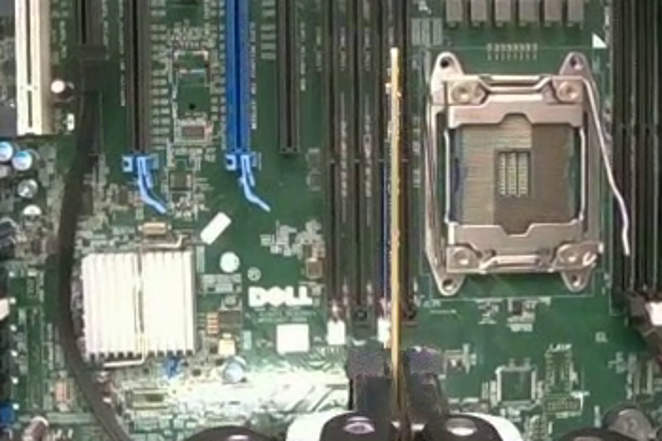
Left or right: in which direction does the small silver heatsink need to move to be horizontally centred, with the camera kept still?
right

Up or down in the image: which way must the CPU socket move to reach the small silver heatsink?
down

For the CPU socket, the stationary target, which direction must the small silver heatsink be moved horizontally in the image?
right

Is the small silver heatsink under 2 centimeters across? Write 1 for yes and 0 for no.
0

